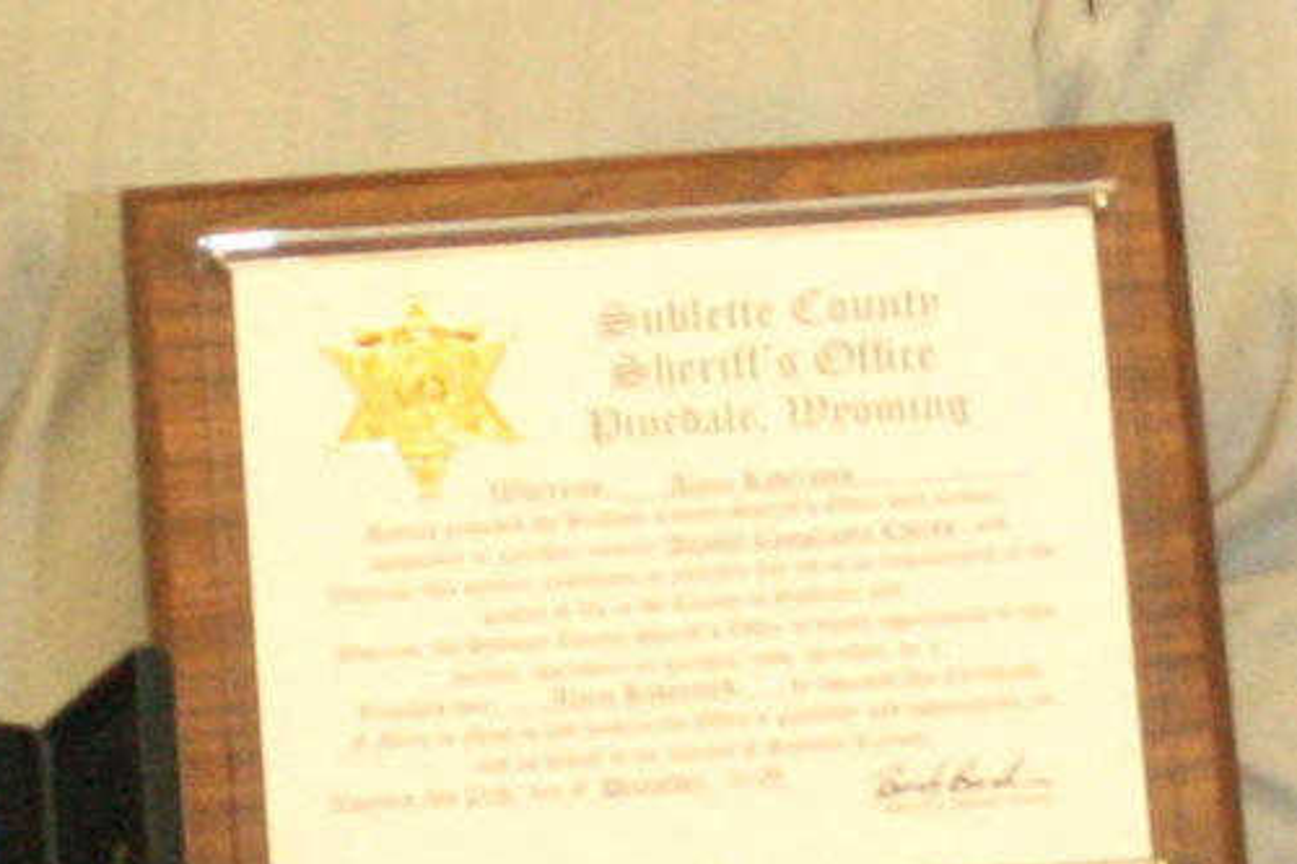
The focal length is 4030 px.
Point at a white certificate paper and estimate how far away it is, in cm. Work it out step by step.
Pixel: (683, 564)
Opposite edges: (255, 579), (1119, 540)
Apparent size = √((1119 - 255)² + (579 - 540)²) = 865 px
Physical size ≈ 28.0 cm
Depth = focal length · physical size / apparent size = 4030 · 28.0 / 865 = 130.5 cm
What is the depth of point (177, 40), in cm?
139.7
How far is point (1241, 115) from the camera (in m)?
1.412
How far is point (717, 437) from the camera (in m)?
1.315
